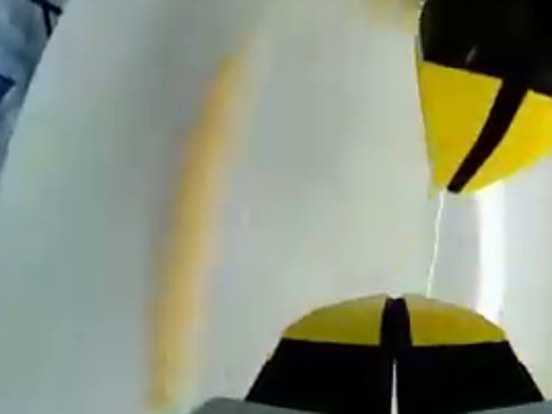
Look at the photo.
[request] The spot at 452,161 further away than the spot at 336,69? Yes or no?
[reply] no
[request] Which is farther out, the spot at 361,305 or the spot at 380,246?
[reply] the spot at 380,246
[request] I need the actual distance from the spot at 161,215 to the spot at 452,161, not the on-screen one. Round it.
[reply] about 6 inches
